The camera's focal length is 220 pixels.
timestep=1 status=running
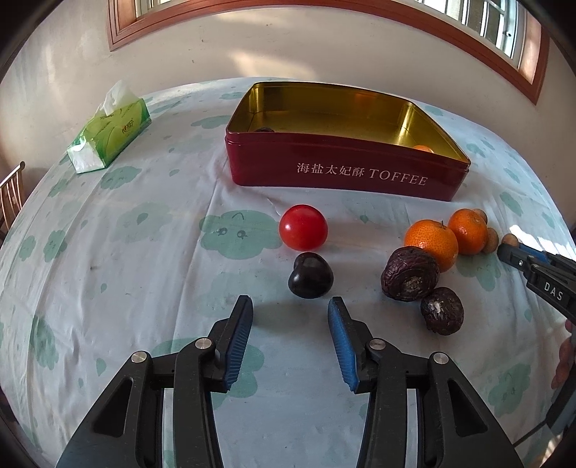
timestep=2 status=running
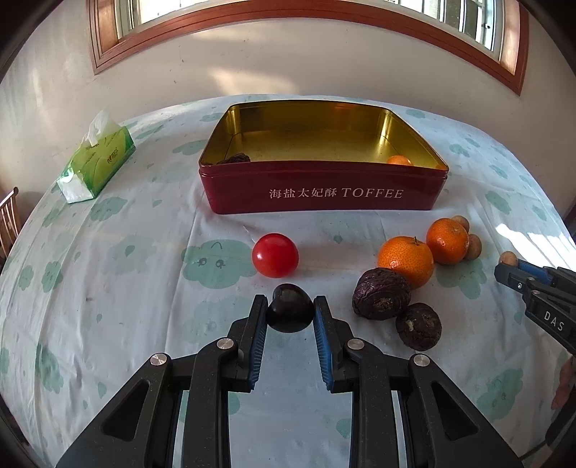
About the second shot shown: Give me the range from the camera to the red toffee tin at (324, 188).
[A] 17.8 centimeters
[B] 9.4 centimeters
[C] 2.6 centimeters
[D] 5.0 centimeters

A

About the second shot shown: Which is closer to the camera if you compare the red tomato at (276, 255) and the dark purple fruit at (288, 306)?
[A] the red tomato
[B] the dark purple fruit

B

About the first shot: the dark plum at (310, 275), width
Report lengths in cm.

2.4 centimeters

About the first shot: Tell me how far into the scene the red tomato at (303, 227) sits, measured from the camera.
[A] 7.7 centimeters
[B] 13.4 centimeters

B

